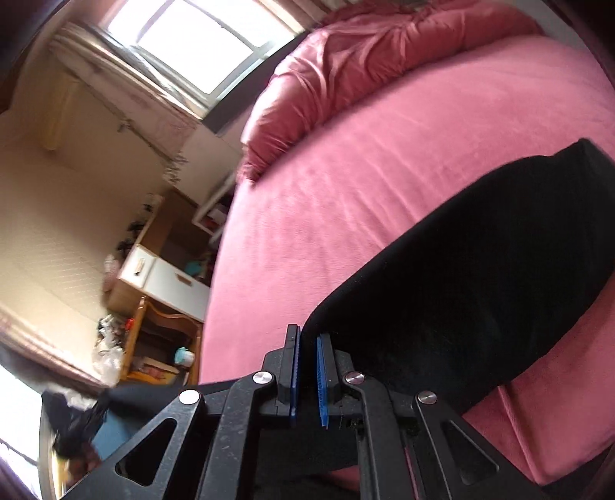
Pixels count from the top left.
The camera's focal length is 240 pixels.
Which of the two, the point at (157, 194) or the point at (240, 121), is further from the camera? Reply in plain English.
It would be the point at (157, 194).
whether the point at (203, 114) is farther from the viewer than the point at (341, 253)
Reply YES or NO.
YES
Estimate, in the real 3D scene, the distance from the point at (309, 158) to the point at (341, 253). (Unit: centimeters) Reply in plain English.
Close to 42cm.
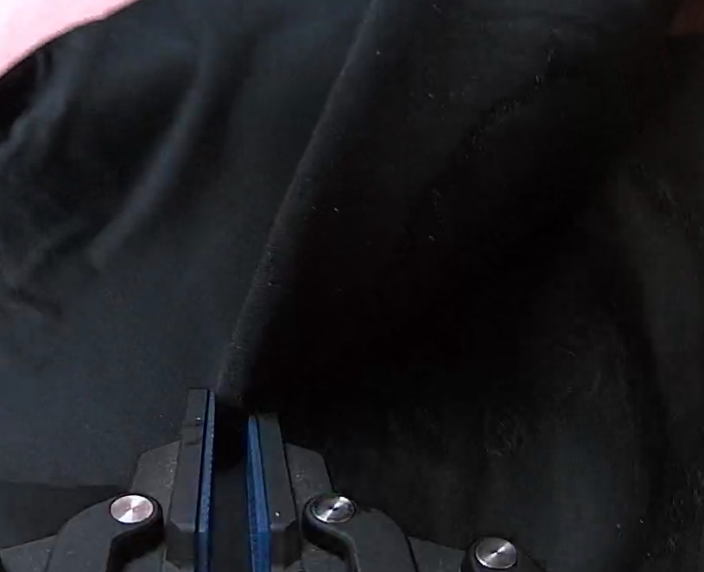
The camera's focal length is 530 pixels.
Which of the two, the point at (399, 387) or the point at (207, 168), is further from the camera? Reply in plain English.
It would be the point at (207, 168).
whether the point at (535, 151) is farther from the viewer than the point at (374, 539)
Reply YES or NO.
YES
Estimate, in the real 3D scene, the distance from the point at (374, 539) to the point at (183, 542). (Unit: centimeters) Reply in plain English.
Close to 3cm.
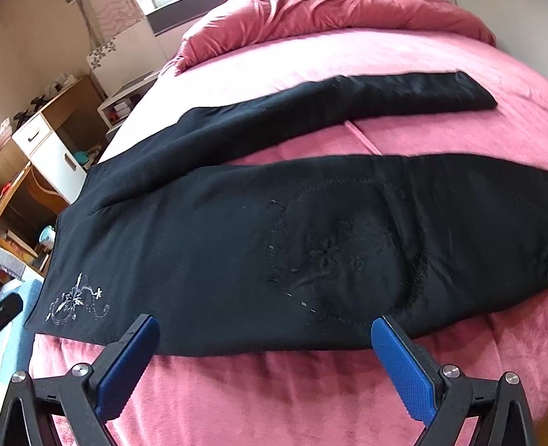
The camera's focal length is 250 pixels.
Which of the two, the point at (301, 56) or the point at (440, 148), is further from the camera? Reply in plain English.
It would be the point at (301, 56).
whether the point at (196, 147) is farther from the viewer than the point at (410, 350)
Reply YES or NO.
YES
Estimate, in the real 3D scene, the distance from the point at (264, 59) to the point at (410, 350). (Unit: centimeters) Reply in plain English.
Close to 79cm.
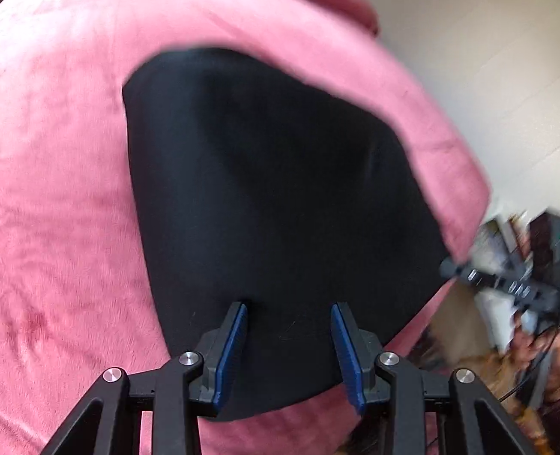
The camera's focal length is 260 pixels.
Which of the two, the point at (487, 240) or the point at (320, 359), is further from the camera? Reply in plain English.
It would be the point at (487, 240).
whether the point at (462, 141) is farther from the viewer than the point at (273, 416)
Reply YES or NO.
YES
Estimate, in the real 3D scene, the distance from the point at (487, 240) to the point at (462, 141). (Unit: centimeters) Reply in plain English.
Close to 66cm.
